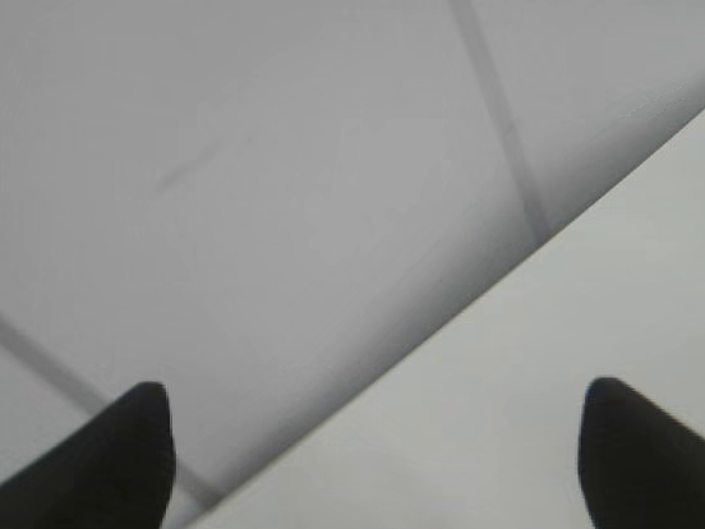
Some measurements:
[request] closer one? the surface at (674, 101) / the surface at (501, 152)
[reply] The surface at (501, 152) is closest.
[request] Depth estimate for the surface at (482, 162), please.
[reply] It's roughly 538 mm from the lens.
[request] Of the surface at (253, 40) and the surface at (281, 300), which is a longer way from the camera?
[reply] My answer is the surface at (281, 300).
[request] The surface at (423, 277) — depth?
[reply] Close to 544 mm.
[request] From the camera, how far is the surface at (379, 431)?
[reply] 482 mm.
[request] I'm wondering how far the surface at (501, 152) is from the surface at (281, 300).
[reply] Just about 232 mm.
